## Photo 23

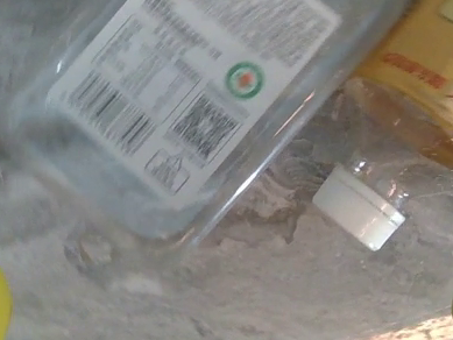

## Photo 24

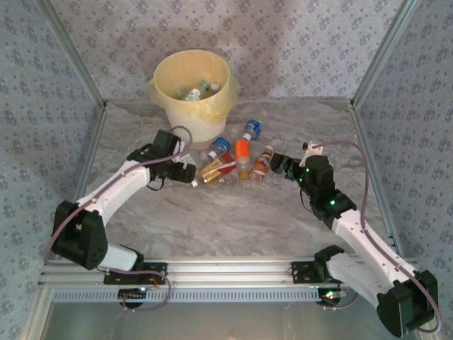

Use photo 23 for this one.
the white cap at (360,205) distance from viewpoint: 156 mm.
